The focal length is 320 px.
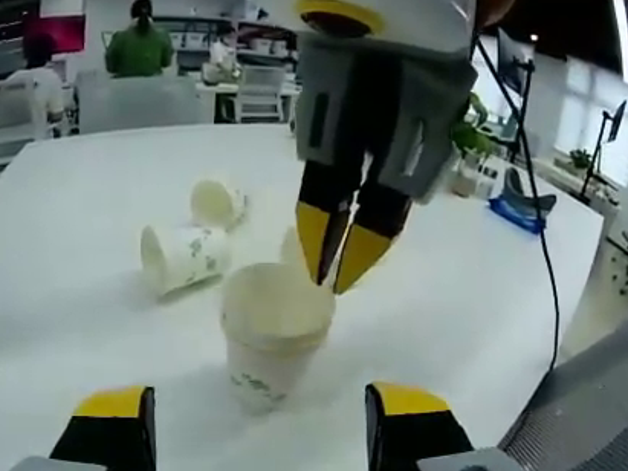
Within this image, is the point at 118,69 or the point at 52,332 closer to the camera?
the point at 52,332

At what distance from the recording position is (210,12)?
13.200 ft

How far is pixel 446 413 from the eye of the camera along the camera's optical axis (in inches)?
3.24

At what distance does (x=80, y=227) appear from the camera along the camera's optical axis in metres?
0.390

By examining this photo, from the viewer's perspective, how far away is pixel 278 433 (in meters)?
0.210

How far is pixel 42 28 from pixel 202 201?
8.778ft

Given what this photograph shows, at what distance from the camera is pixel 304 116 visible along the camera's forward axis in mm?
153

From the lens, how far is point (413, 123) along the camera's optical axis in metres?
0.130

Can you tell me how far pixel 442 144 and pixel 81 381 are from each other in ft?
0.983

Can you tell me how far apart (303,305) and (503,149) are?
240.1 cm

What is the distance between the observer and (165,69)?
82.45 inches

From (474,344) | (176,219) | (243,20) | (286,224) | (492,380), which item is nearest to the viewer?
(492,380)

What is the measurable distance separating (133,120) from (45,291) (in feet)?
2.827

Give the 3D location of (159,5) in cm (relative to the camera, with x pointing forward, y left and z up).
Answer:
(347.6, 208.8, 343.4)

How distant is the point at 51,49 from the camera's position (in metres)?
1.171

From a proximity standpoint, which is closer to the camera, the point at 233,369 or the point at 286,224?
the point at 233,369

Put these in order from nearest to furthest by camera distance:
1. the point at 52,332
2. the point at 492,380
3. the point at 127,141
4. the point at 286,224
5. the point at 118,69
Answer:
the point at 52,332 → the point at 492,380 → the point at 286,224 → the point at 127,141 → the point at 118,69

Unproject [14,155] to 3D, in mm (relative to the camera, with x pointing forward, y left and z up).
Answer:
(1142, 1579, 453)

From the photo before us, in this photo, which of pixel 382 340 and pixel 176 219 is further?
pixel 176 219

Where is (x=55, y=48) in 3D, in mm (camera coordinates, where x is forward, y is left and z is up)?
(1203, 1448, 1136)

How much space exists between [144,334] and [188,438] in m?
0.116

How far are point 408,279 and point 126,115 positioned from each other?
1007mm

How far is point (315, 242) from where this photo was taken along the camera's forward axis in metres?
0.174
